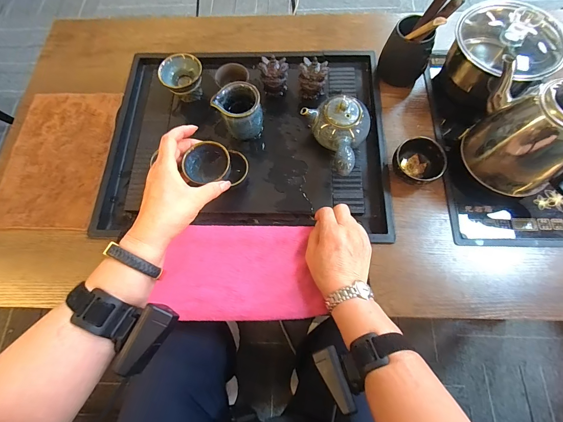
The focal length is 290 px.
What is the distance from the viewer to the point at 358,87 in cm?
54.6

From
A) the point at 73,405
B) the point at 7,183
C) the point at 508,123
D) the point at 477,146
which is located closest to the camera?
the point at 73,405

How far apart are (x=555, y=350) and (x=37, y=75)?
1499 mm

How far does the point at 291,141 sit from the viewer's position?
510 mm

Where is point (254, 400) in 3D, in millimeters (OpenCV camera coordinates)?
(-78, 549, 824)

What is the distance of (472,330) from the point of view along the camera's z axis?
2.894ft

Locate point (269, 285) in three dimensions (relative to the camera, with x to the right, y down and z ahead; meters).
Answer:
(-0.017, 0.109, 0.413)

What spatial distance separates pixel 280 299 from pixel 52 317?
25.7 centimetres

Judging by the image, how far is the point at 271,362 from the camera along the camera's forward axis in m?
0.863

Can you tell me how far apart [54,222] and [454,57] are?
0.713 metres

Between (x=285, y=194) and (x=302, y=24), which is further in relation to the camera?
(x=302, y=24)

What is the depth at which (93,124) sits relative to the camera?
1.714 feet

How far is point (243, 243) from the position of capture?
430 millimetres

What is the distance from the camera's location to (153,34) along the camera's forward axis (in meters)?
0.603

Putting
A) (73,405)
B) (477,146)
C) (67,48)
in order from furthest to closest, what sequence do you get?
(67,48)
(477,146)
(73,405)

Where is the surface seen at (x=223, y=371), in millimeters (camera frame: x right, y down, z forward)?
(-105, 293, 518)

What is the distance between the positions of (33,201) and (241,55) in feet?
1.482

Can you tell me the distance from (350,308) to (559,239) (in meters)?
0.352

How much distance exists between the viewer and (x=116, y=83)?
57.0cm

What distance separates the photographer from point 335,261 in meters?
0.374

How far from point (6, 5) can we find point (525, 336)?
258.6cm

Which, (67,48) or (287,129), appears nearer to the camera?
(287,129)

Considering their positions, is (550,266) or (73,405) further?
(550,266)
